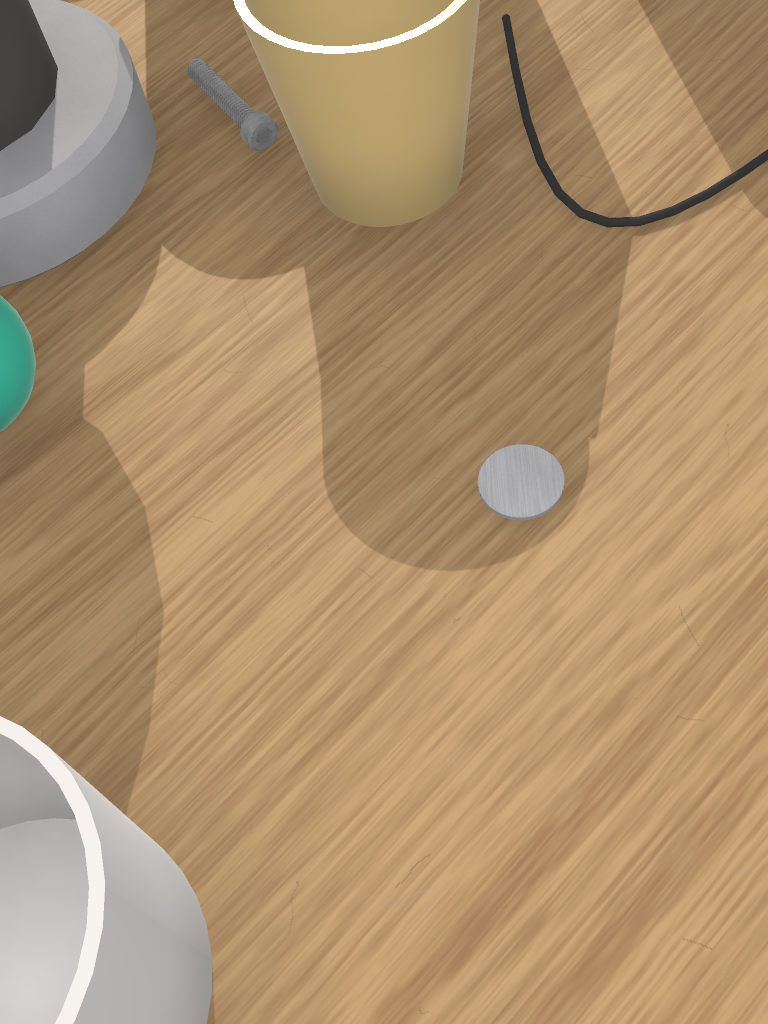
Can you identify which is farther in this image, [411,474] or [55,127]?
[55,127]

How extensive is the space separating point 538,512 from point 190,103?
22.1 centimetres

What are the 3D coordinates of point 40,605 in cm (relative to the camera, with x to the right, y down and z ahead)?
(-9.8, 2.7, 32.7)

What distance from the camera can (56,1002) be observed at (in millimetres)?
268

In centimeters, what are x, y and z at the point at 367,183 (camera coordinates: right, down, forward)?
(-0.5, -10.5, 36.5)

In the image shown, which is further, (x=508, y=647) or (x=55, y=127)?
(x=55, y=127)

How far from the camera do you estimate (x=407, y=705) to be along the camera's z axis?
0.299m

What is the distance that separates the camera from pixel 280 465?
342mm

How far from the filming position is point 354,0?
0.374 meters

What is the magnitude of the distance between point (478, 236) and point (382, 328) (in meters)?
0.048

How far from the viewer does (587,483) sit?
0.326 metres

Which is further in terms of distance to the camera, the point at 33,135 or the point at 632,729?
the point at 33,135

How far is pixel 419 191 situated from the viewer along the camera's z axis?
0.373m

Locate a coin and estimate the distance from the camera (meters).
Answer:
(521, 482), 0.326 meters

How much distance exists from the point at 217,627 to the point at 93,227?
0.514 feet

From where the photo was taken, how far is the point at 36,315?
1.263 feet

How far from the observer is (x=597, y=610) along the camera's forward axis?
0.306 m
